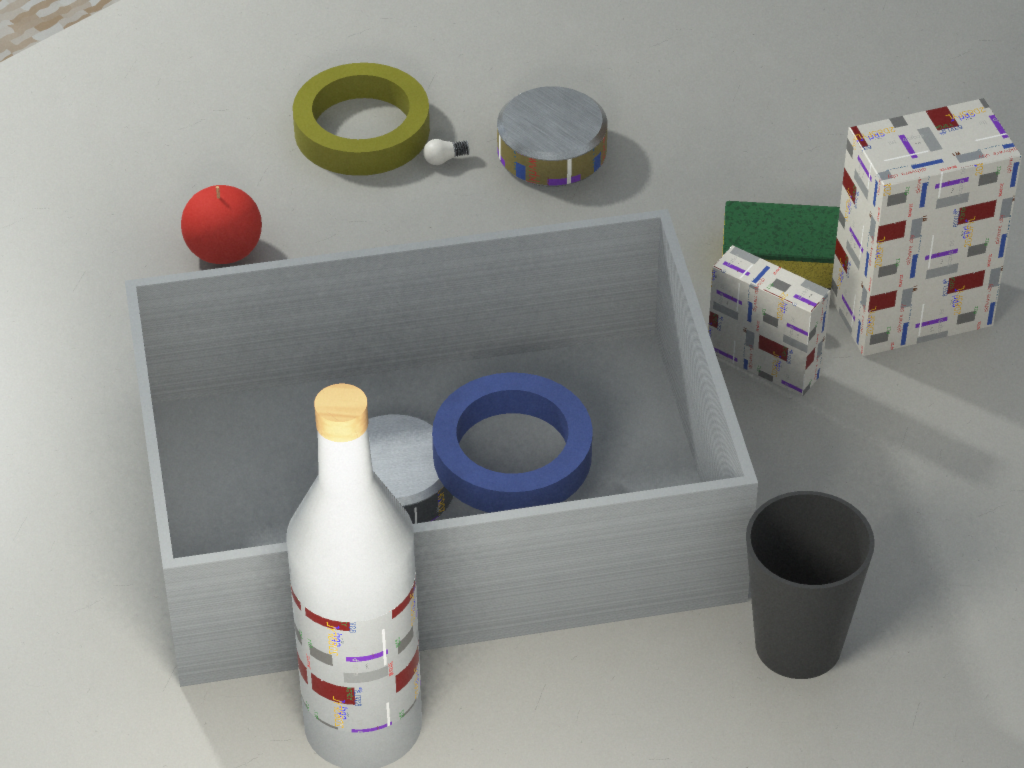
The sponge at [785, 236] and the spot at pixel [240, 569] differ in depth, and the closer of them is the spot at pixel [240, 569].
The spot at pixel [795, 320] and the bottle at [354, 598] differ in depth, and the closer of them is the bottle at [354, 598].
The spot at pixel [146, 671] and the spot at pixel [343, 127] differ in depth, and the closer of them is the spot at pixel [146, 671].
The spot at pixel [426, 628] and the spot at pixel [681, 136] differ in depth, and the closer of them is the spot at pixel [426, 628].
